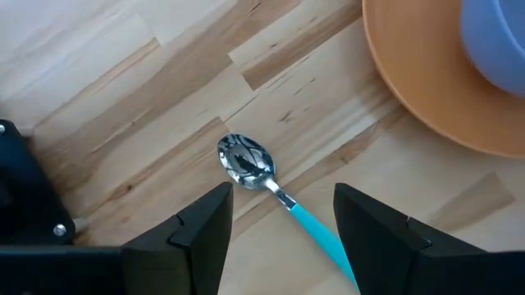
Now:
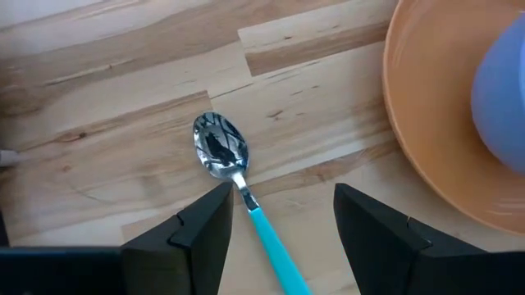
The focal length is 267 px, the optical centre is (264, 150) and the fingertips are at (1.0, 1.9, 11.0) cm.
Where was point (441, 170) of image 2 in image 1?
[454, 119]
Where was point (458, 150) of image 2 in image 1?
[464, 94]
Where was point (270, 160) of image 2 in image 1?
[293, 158]
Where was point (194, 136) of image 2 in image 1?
[221, 159]
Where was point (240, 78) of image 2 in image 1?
[244, 95]
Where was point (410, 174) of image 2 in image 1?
[426, 132]
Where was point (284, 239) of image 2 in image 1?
[327, 224]
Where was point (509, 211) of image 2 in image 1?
out of view
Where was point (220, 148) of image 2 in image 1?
[247, 163]
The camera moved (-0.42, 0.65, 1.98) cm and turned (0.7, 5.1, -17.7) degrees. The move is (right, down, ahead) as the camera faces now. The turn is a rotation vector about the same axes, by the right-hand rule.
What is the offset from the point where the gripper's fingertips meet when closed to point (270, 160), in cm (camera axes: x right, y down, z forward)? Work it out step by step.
In image 1: (293, 158)
Lens distortion: small
Corrected for the turn = (293, 158) rotated by (-0.7, -5.1, 17.7) degrees = (265, 166)
Disparity in y = 166 - 160 = 6 px, too small to triangulate
Depth by eye: about 22.4 cm
Right of the camera = (x - centre x) * depth / focal length = (270 - 264) * 22.4 / 267 = 0.5 cm
Down from the camera = (y - centre y) * depth / focal length = (160 - 150) * 22.4 / 267 = 0.8 cm
Offset = (right, down, depth) - fingertips = (0.5, 0.8, 22.4) - (1.0, 1.9, 11.0) = (-0.5, -1.1, 11.4) cm
Would closing now pinch that exact spot? no
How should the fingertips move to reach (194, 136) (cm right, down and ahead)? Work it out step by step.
In image 1: (221, 159)
Lens distortion: small
Corrected for the turn = (221, 159) rotated by (-0.7, -5.1, 17.7) degrees = (195, 145)
Disparity in y = 145 - 136 = 9 px, too small to triangulate
Depth by eye: about 20.5 cm
Right of the camera = (x - centre x) * depth / focal length = (194 - 264) * 20.5 / 267 = -5.4 cm
Down from the camera = (y - centre y) * depth / focal length = (136 - 150) * 20.5 / 267 = -1.1 cm
Offset = (right, down, depth) - fingertips = (-5.4, -1.1, 20.5) - (1.0, 1.9, 11.0) = (-6.4, -3.0, 9.5) cm
Would closing now pinch that exact spot? no
